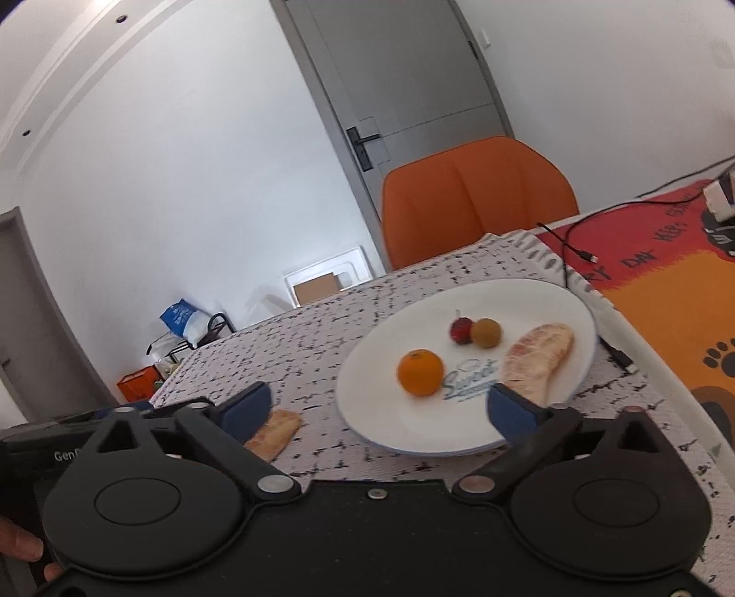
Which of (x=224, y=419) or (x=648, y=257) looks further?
(x=648, y=257)

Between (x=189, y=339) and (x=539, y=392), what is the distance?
195.1 centimetres

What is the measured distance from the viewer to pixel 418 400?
0.861 feet

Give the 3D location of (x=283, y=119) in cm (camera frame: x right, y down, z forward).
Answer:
(-48.5, -93.8, 152.0)

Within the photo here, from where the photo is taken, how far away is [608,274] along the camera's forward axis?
319mm

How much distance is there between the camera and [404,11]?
4.116ft

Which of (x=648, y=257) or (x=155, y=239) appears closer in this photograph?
(x=648, y=257)

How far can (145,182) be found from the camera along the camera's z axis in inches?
64.41

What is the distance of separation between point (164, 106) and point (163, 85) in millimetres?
140

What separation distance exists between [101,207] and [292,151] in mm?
1437

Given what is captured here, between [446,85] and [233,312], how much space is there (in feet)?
5.739

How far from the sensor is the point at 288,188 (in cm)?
166.8

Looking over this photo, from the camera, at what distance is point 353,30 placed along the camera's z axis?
130.7 centimetres

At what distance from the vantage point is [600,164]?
88.0 cm

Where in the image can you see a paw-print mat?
(681, 322)

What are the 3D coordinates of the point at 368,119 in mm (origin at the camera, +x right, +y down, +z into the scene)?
(-50, -898, 1504)

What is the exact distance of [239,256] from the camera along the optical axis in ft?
5.981
